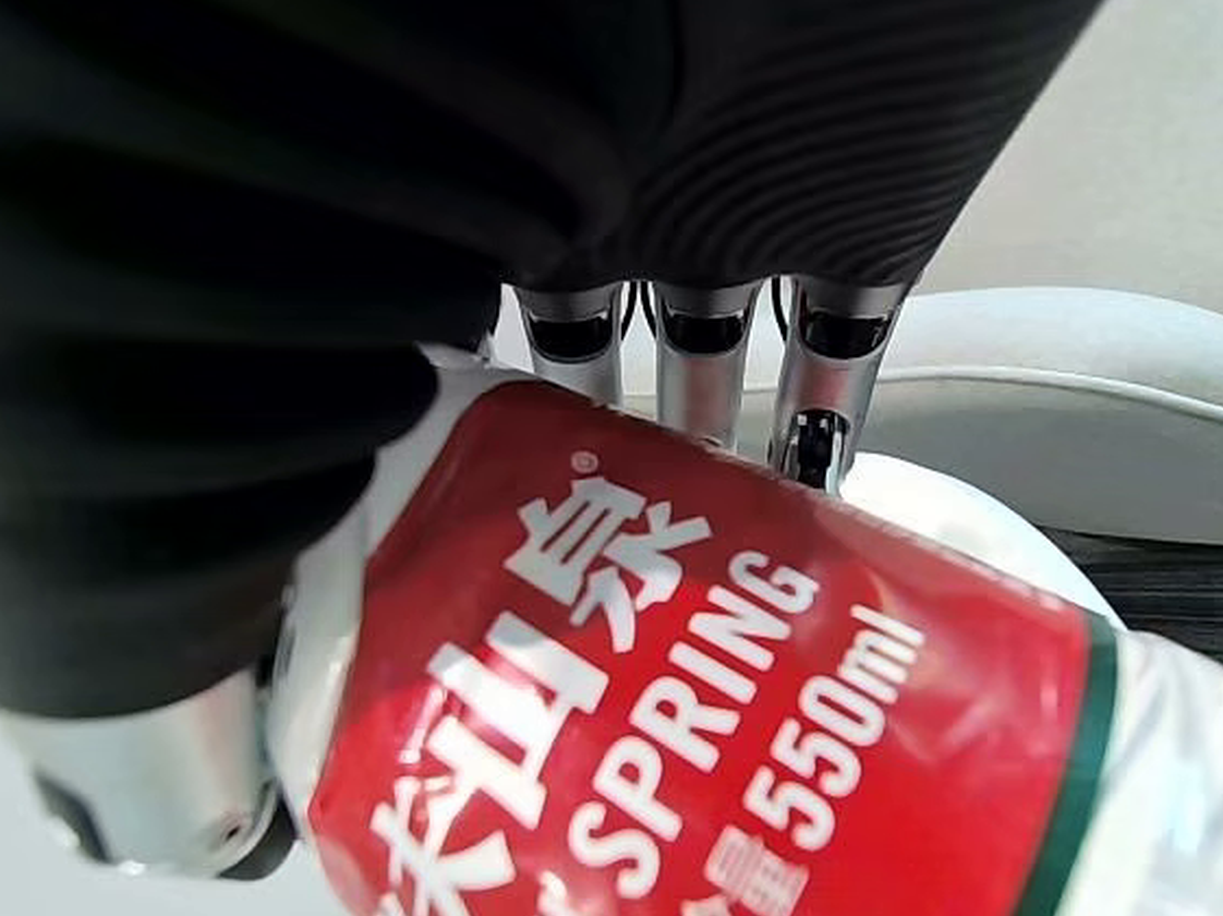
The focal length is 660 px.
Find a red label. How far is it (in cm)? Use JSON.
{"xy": [689, 736], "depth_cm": 6.5}
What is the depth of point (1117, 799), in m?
0.062
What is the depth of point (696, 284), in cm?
8.7
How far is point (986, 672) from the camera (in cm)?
6.9
